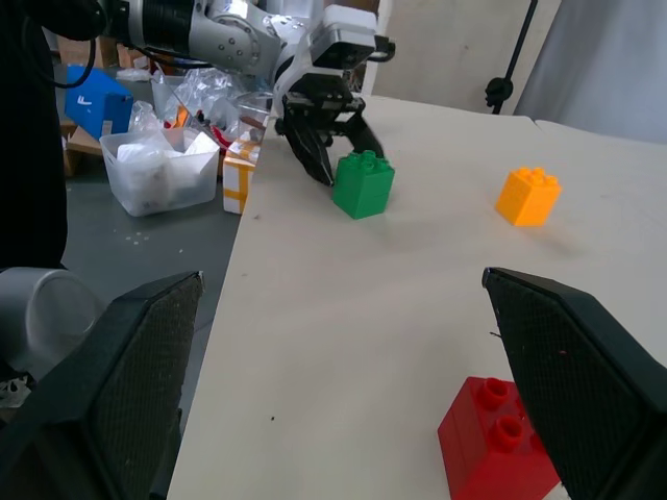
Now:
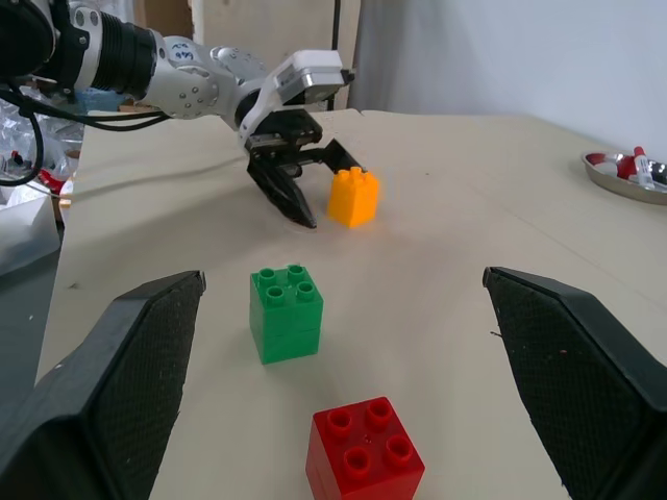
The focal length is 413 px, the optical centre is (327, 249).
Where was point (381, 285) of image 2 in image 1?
hidden
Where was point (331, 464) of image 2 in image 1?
[481, 424]
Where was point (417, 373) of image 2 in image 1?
hidden
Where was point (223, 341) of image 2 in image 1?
[373, 298]
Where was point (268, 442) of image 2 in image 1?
[404, 395]
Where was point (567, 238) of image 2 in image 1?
out of view
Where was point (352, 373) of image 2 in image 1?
[493, 363]
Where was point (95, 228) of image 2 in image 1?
[275, 177]
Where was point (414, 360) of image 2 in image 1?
hidden
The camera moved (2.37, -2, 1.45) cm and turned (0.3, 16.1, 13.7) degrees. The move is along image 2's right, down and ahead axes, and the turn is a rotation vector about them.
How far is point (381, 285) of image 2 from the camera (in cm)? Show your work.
In image 1: hidden, so can't triangulate
Depth ≈ 29.1 cm
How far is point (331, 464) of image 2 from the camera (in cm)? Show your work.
In image 1: (481, 424)
Lens distortion: small
Without the rotation = (481, 424) rotated by (-0.3, -16.1, -13.7) degrees = (393, 388)
Disparity in y = 388 - 464 = -76 px
Pixels from centre = 388 - 249 = 139 px
Depth = (focal length · move down - pixels from centre · move ahead) / disparity = (413 · (-2) - 139 · 1.45) / (-76) = (-826 - 201.55) / (-76) = -1027.55 / (-76) = 13.5 cm
